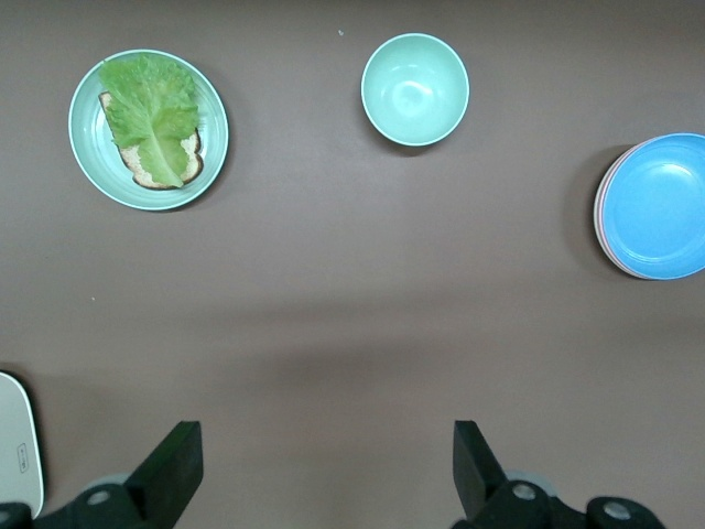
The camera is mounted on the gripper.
<question>What distance separates the point at (109, 211) from the camera? Tell me briefly.</question>
<answer>Roughly 22.6 in.</answer>
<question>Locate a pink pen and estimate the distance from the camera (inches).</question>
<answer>This photo doesn't show any pink pen.</answer>
<question>Can you tell how far the point at (432, 471) is from the camera? Answer in a sentence.</question>
<answer>The point at (432, 471) sits about 25.4 in away.</answer>
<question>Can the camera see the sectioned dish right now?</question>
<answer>no</answer>
